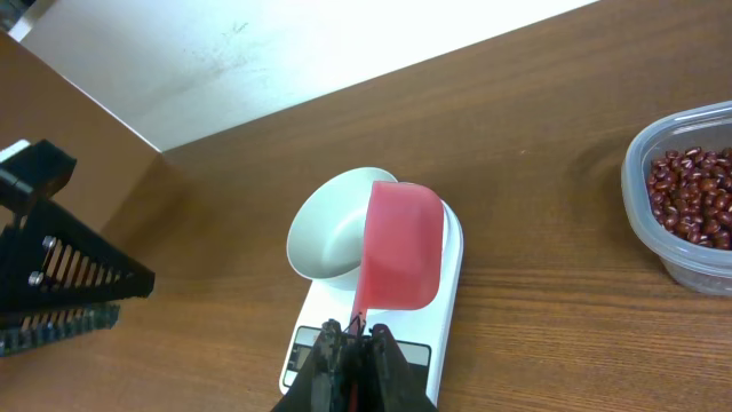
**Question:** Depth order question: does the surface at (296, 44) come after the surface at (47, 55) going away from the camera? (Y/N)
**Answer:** N

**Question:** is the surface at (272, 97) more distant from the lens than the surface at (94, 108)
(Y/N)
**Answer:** N

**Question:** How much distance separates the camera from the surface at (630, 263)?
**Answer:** ~27.1 centimetres

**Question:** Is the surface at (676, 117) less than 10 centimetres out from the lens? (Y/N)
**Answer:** N

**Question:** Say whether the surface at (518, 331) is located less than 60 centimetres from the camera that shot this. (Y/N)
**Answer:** Y

